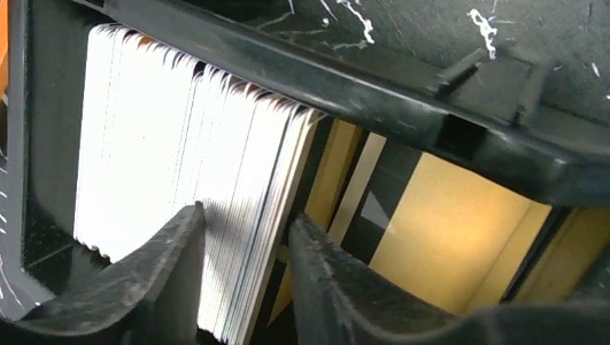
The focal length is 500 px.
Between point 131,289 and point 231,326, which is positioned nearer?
point 131,289

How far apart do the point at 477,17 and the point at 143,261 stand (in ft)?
0.39

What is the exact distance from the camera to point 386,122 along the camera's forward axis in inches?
3.92

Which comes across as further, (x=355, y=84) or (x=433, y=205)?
(x=433, y=205)

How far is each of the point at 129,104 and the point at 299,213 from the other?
0.190ft

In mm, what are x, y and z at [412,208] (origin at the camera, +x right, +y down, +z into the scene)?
(27, 9, 132)

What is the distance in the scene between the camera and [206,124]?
12.9cm

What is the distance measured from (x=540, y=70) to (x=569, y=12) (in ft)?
0.07

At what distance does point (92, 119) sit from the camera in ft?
0.48

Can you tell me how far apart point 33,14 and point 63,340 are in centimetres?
11.8

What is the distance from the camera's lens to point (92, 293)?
79mm

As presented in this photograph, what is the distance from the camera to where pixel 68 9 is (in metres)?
0.13

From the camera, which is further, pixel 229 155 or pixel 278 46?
pixel 229 155

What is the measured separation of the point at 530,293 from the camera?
0.13m

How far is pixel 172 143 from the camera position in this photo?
0.14m

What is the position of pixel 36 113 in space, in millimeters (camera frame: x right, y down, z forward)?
(-82, -18, 143)

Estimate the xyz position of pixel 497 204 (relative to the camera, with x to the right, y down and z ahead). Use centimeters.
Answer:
(4.5, 0.7, 12.2)

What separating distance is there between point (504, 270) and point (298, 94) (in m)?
0.07

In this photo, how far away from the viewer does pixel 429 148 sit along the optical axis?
9.8cm

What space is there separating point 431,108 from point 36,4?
10.9 cm

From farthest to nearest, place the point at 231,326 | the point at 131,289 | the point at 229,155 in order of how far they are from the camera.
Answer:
the point at 231,326 > the point at 229,155 > the point at 131,289

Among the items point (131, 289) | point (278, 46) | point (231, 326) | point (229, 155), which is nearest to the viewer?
point (131, 289)

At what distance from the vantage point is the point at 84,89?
14.5 cm
